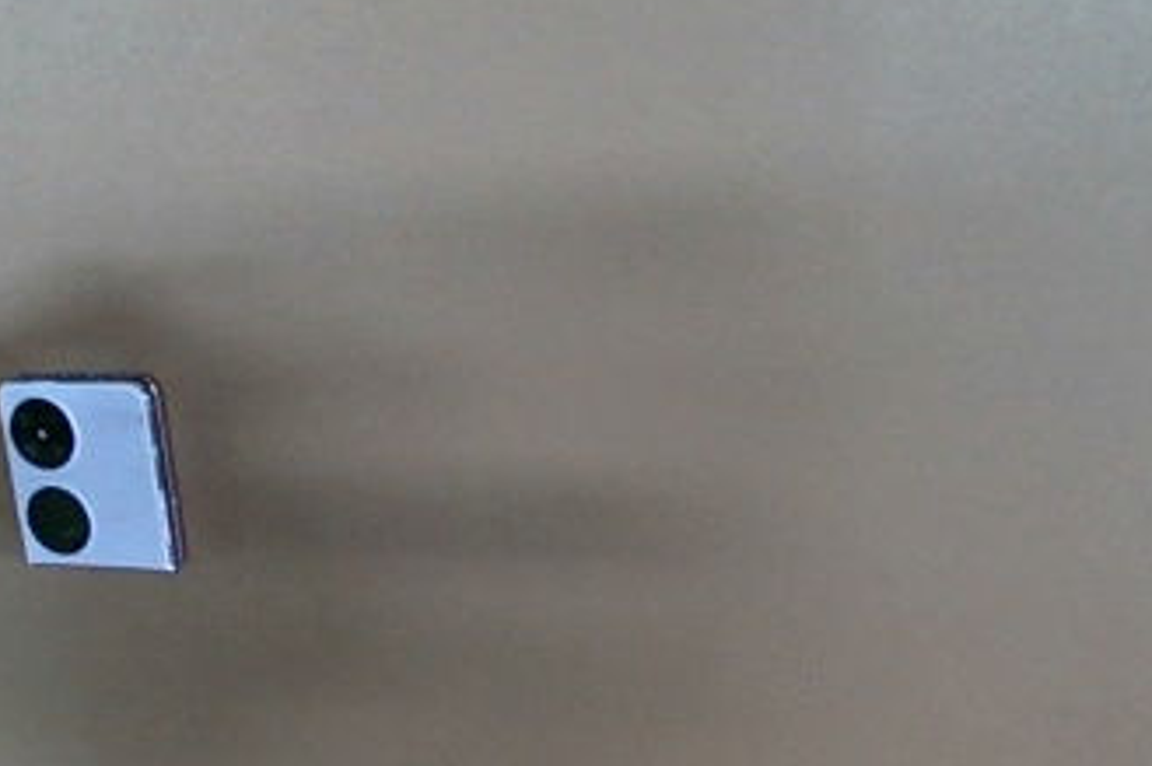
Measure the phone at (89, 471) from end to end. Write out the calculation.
True size ≈ 8.4 cm
Edge pixels: (77, 376), (102, 566)
Size in pixels = √((102 - 77)² + (566 - 376)²) = 192 px
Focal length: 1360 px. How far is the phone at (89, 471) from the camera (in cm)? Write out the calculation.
Depth = focal length · true size / size in pixels = 1360 · 8.4 / 192 = 59.5 cm
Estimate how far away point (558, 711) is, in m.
0.580
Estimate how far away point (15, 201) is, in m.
0.560
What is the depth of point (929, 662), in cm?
52.9
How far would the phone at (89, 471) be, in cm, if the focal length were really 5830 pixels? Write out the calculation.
Depth = focal length · true size / size in pixels = 5830 · 8.4 / 192 = 255.1 cm
